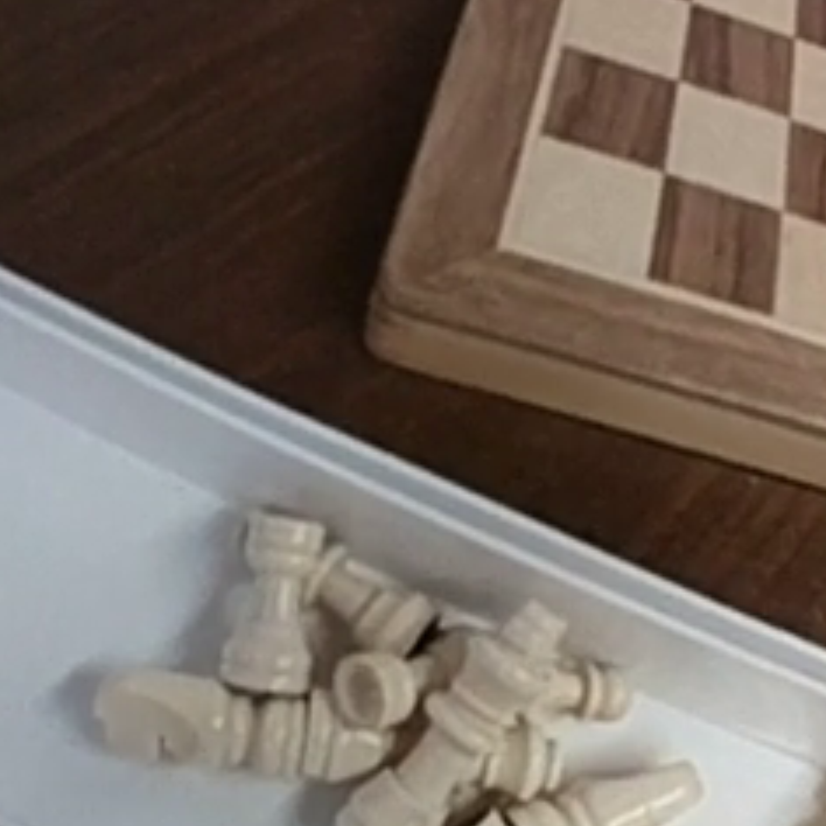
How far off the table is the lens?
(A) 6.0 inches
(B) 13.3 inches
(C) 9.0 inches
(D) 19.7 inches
C
